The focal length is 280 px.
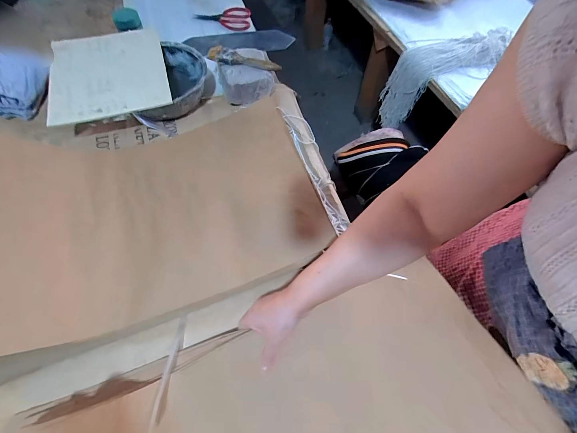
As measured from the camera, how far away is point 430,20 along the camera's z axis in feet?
3.807

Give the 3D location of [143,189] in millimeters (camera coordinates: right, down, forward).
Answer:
(-284, -54, 551)

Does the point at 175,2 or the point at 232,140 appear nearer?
the point at 232,140

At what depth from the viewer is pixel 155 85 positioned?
0.644m

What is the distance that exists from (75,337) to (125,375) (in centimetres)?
9.1

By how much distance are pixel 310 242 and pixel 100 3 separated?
3.810 feet

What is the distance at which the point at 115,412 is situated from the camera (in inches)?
13.63

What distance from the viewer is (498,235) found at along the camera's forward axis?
411 millimetres

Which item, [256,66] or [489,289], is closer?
[489,289]

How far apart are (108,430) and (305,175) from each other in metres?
0.447

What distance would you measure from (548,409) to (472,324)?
0.111 meters

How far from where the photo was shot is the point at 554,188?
21.4 cm

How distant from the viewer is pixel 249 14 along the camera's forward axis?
0.935m

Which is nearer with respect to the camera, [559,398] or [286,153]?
[559,398]

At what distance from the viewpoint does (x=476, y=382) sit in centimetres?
35.8

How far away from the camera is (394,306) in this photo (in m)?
0.417

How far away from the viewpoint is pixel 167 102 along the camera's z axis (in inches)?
24.05

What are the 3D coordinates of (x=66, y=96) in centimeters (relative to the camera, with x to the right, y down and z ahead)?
(-47.3, -25.6, 59.9)

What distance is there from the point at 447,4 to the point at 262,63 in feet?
3.283

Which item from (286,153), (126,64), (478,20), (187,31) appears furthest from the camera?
(478,20)

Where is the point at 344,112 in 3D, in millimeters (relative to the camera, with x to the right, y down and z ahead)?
(331, -617, 1677)

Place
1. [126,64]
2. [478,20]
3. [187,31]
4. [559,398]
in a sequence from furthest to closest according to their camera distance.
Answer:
[478,20] > [187,31] > [126,64] > [559,398]

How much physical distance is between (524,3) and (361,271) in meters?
1.606
